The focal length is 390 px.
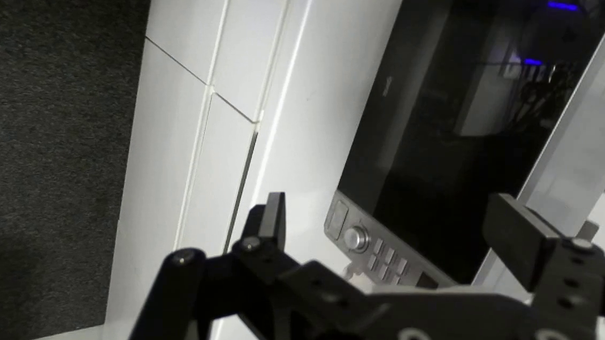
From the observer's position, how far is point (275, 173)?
1.688 ft

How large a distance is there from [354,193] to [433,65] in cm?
20.4

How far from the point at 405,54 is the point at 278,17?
0.165 m

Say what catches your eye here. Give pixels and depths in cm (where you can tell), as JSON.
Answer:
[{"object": "round silver knob", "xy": [355, 239], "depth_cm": 53.9}, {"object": "dark glass window", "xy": [472, 118]}]

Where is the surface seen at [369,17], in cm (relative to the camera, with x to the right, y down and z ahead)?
(8.5, -19.2, 48.7)

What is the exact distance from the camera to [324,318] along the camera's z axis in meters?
0.083

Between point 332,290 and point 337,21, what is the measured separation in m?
0.431

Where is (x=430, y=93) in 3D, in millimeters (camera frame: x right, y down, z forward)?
(147, -88, 442)

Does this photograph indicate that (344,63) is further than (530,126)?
Yes

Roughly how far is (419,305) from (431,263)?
377 millimetres

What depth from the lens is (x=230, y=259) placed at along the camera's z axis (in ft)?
0.374

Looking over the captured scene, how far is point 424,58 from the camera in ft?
1.472

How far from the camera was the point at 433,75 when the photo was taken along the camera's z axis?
1.441ft

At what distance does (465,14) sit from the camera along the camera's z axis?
0.407 metres

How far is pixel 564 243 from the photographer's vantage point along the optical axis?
0.402 feet

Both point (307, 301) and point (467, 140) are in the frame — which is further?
point (467, 140)

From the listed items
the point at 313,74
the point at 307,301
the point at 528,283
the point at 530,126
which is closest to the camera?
the point at 307,301

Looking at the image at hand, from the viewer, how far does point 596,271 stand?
10.9 centimetres
